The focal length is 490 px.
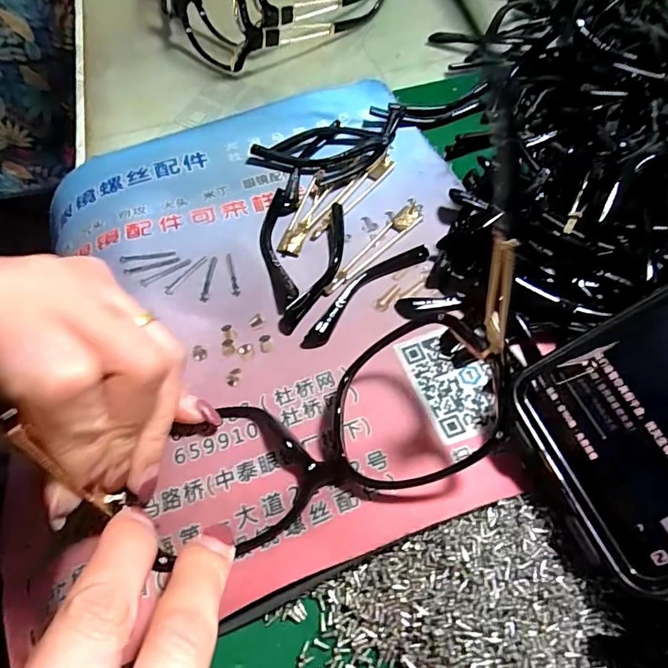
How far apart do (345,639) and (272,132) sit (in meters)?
0.25

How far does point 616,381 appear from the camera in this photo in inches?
6.35

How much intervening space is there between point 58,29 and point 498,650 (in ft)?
4.41

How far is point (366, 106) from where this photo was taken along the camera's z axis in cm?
28.9

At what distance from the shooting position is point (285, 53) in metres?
0.33

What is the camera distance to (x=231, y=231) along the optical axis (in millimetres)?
246

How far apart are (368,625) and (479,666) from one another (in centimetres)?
3.5

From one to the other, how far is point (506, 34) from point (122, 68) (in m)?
0.27

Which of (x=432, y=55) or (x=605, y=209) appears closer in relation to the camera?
(x=605, y=209)

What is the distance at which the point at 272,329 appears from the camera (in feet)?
0.72

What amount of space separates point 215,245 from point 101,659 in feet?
0.57

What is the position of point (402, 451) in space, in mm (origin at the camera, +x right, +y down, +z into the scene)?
(27, 45, 188)

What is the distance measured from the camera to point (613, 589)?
0.16 metres

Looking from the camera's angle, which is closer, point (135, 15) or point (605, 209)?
point (605, 209)

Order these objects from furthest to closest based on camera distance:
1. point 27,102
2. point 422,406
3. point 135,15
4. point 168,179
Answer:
point 27,102 → point 135,15 → point 168,179 → point 422,406

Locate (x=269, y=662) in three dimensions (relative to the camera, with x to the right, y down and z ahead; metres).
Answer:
(-0.021, 0.108, 0.160)

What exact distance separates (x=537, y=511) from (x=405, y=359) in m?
0.08

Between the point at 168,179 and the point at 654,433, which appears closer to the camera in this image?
the point at 654,433

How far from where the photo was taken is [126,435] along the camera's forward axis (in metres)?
0.16

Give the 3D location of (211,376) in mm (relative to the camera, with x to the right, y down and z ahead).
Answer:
(-53, 18, 211)

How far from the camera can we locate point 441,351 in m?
0.21

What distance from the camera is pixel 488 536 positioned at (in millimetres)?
164

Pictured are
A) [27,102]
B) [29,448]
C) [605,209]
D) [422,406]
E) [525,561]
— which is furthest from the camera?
[27,102]
